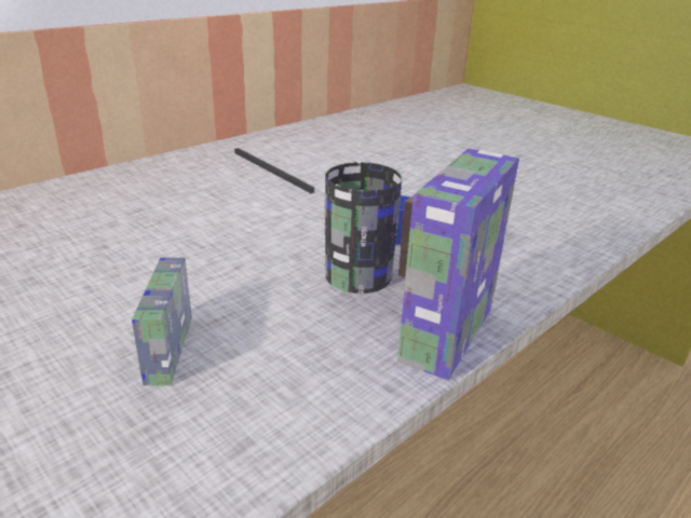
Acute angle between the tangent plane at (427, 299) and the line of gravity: 0 deg
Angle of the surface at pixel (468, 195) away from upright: 90 deg
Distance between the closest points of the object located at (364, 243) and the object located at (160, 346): 183 millimetres
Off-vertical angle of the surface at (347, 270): 2 deg
